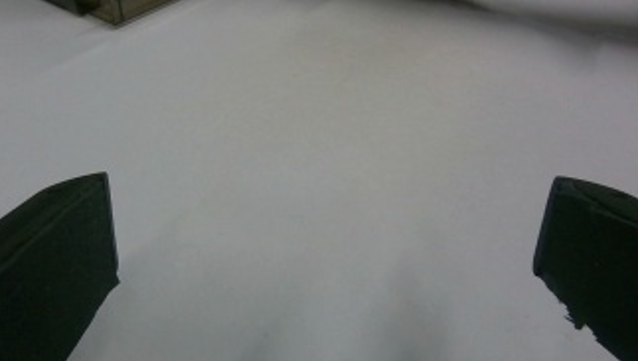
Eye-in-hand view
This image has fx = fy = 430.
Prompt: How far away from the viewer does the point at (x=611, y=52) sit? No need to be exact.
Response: 32 centimeters

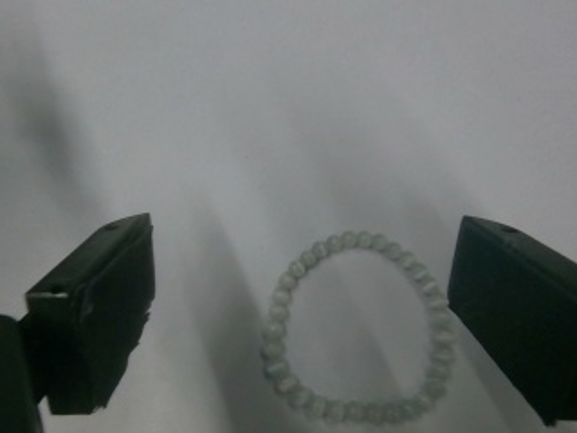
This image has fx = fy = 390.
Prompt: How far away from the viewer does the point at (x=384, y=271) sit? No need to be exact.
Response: 15 centimeters

